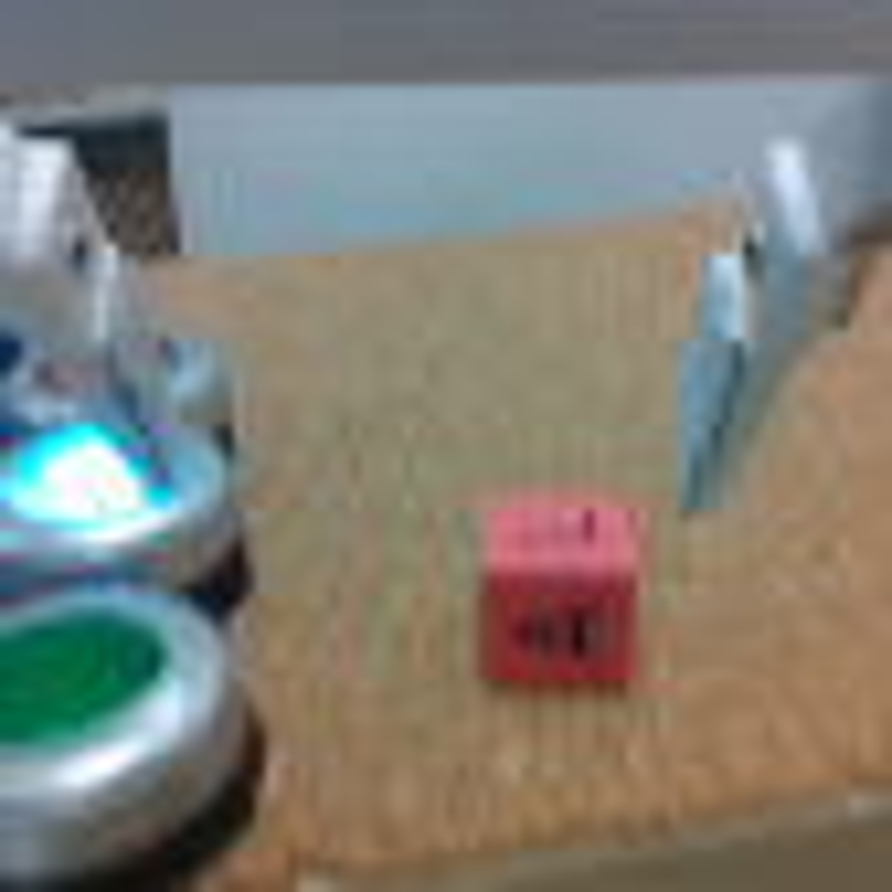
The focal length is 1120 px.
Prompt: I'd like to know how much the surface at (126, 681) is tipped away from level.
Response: 66°.

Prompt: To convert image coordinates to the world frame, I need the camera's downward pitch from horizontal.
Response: 29°.

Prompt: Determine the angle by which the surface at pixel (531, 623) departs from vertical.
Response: 2°.

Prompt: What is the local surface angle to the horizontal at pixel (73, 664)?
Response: 64°.

